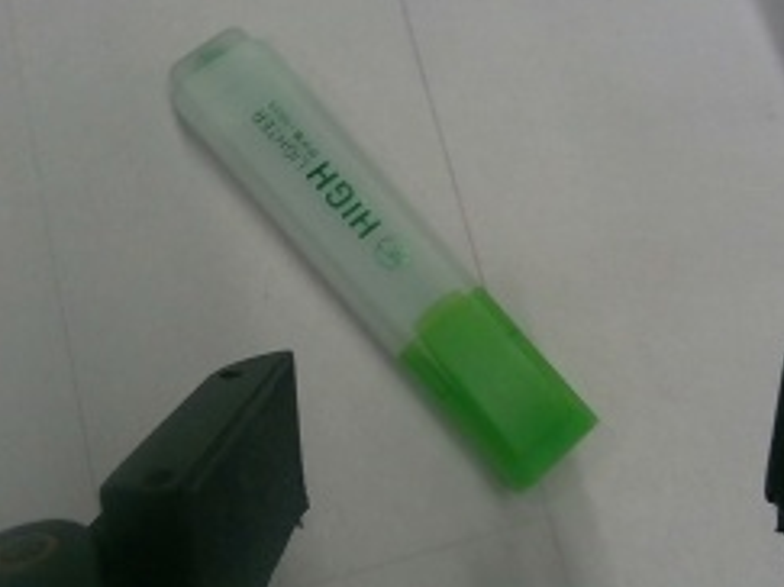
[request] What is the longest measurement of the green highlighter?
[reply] close to 11.9 cm
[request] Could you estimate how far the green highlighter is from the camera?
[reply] 15.0 cm or so.
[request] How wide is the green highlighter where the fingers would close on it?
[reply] Something like 2.4 cm.
